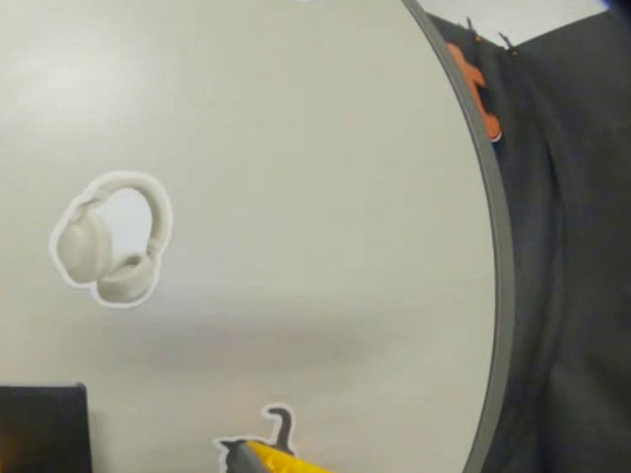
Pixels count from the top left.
[request] What's the 3D distance the point at (390,404) to the point at (379,325)? Answer in a sentence.
[reply] Taking depth into account, the point at (390,404) and the point at (379,325) are 1.8in apart.
[request] How far does the point at (424,364) sit from the point at (396,253)? Answer in a sentence.
[reply] The segment joining the point at (396,253) and the point at (424,364) has a length of 2.5in.
[request] Is the point at (394,264) nearer to the camera than the point at (227,217), or the other way round? Answer in a sentence.
[reply] In this photo, of the point at (227,217) and the point at (394,264), the one closer to the camera is the point at (227,217).
[request] Please report the distance between the lens and the point at (350,162). Tell me briefly.
[reply] The point at (350,162) lies at roughly 7.2in from the camera.
[request] In the actual world, the point at (350,162) is how far from the point at (394,264)? Answer in a sentence.
[reply] From the point at (350,162) to the point at (394,264) it is 2.2in.
[request] Is the point at (379,325) out past 3in from the camera?
[reply] yes
